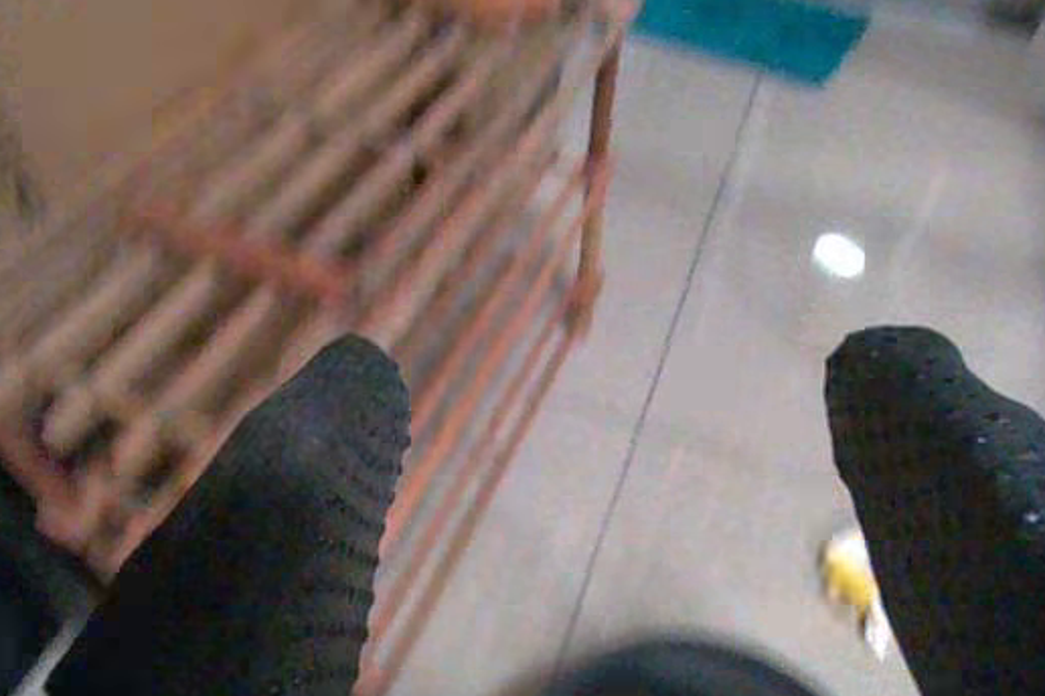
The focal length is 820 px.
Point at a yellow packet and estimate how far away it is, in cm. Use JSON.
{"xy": [849, 575], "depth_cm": 78.4}
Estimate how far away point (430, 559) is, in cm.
80.1
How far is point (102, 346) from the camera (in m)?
0.475
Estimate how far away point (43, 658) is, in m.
0.718
